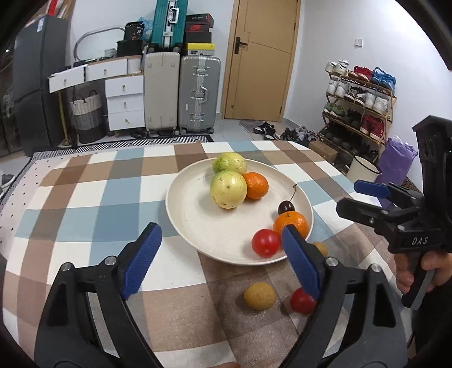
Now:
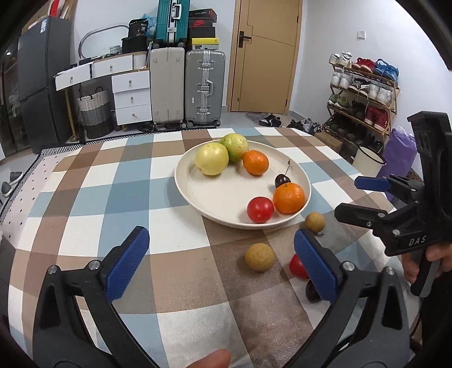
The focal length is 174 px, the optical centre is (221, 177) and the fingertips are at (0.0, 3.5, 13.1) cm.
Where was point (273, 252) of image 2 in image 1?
[275, 293]
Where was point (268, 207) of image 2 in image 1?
[272, 241]
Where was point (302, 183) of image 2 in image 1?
[304, 209]
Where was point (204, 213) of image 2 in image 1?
[199, 248]
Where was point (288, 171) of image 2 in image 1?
[293, 198]
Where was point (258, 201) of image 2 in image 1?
[262, 235]
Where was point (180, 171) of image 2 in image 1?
[172, 194]
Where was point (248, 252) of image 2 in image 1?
[248, 293]
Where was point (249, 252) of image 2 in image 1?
[250, 293]
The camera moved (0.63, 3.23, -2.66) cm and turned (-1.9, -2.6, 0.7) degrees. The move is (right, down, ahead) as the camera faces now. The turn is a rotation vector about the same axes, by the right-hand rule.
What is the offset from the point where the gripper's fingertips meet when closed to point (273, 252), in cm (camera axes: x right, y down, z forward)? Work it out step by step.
Same point in image 1: (275, 293)
Lens distortion: too large to triangulate
Estimated depth ≈ 18.1 cm
Right of the camera ≈ 6.0 cm
Down from the camera ≈ 8.6 cm
Offset = (right, down, depth) - fingertips = (6.0, 8.6, 18.1) - (0.0, 3.5, 13.1) = (6.0, 5.1, 5.0) cm
Between the fingers? no
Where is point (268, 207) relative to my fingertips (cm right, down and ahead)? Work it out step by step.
Same point in image 1: (272, 241)
Lens distortion: too large to triangulate
Estimated depth ≈ 23.2 cm
Right of the camera ≈ 6.5 cm
Down from the camera ≈ 4.0 cm
Offset = (right, down, depth) - fingertips = (6.5, 4.0, 23.2) - (0.0, 3.5, 13.1) = (6.5, 0.5, 10.1) cm
Between the fingers? no
